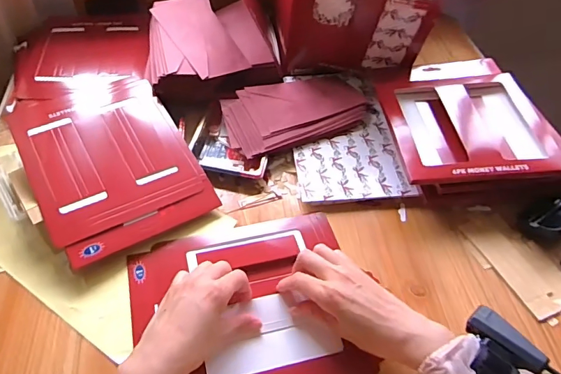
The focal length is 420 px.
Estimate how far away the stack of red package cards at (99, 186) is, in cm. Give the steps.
Edges: (25, 100), (94, 262)
Real span ~ 24.1 cm
Apparent span = sqrt((94 - 25)**2 + (262 - 100)**2) = 176 px
Depth = focal length * real span / apparent span = 420 * 24.1 / 176 = 57.5 cm
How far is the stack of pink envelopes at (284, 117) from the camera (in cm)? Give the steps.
Edges: (227, 136), (365, 97)
Real span ~ 21.8 cm
Apparent span = sqrt((365 - 227)**2 + (136 - 97)**2) = 143 px
Depth = focal length * real span / apparent span = 420 * 21.8 / 143 = 64.0 cm
